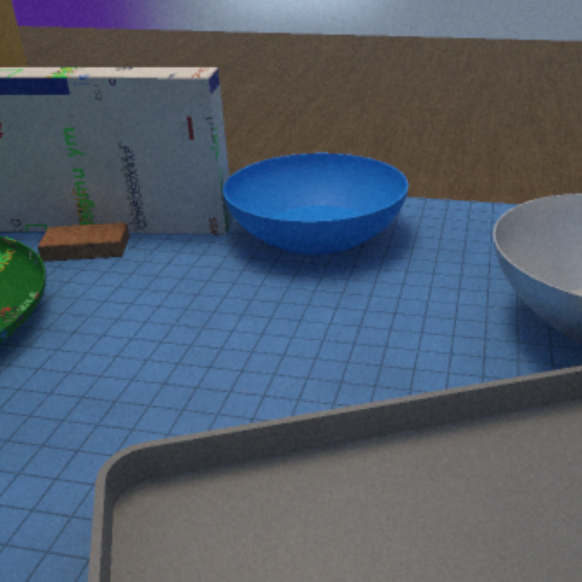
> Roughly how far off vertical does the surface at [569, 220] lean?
28 deg
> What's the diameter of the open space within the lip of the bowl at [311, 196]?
0.117 m
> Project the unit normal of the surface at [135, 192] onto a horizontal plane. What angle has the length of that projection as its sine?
90 deg
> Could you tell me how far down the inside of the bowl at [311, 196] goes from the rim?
0.031 m
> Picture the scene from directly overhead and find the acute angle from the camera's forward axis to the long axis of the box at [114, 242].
89 deg
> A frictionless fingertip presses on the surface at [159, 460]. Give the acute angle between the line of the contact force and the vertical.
90 deg
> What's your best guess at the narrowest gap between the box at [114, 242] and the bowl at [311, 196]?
0.069 m
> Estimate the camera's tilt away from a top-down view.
60 deg
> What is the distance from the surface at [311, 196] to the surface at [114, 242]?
0.142 m
